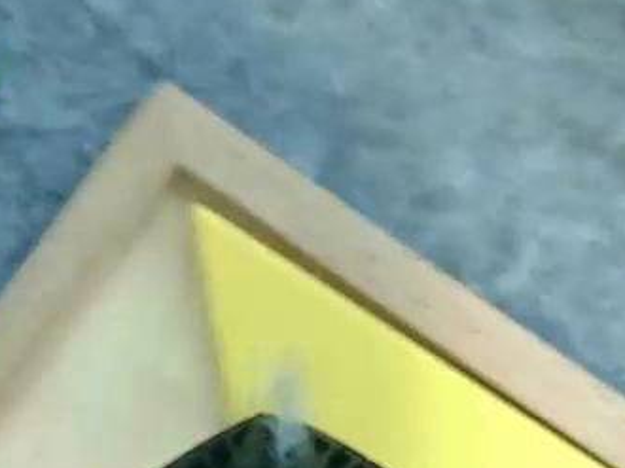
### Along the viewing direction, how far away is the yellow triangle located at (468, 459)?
~12.4 cm.

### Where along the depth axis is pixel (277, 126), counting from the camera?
~13.8 cm.

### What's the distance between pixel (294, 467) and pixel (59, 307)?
~4.4 cm.

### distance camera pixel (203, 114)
~13.0 cm.

